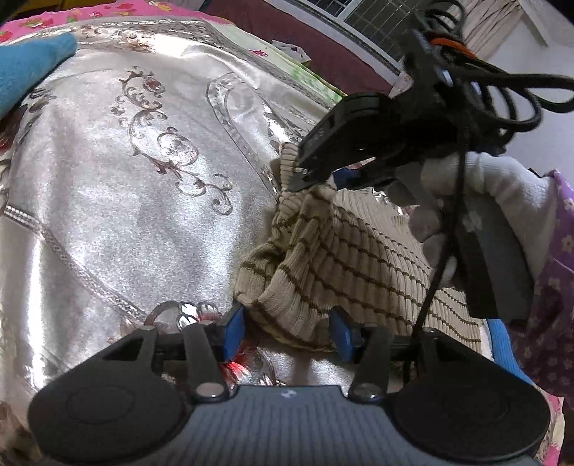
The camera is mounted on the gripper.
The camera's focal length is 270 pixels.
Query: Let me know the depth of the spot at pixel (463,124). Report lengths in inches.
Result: In this image, the depth of the spot at pixel (463,124) is roughly 4 inches.
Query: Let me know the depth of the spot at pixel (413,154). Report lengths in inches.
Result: In this image, the depth of the spot at pixel (413,154) is roughly 6 inches.
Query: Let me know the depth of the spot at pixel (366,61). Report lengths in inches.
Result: In this image, the depth of the spot at pixel (366,61) is roughly 66 inches.
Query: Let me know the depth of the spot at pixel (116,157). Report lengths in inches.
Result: In this image, the depth of the spot at pixel (116,157) is roughly 6 inches.
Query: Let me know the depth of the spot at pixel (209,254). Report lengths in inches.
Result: In this image, the depth of the spot at pixel (209,254) is roughly 7 inches.
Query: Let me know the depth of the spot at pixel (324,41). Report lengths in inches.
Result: In this image, the depth of the spot at pixel (324,41) is roughly 62 inches.
